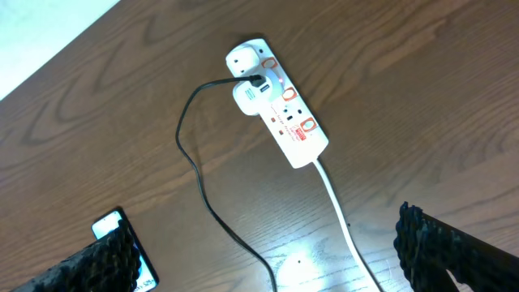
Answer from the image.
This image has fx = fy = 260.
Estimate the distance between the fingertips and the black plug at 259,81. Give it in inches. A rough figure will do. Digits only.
11
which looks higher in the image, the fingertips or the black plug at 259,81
the black plug at 259,81
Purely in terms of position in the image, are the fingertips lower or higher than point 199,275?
higher
